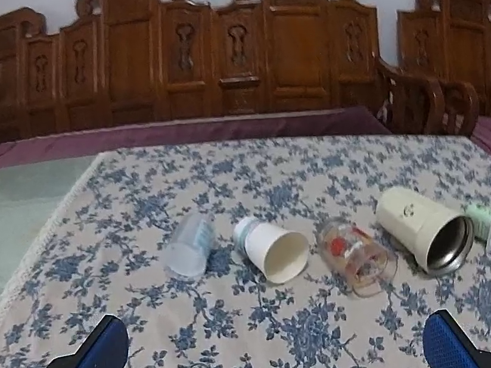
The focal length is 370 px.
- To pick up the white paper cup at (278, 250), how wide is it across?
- 2.3 in
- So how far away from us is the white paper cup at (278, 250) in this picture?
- 17.5 in
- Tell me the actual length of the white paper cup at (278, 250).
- 3.9 in
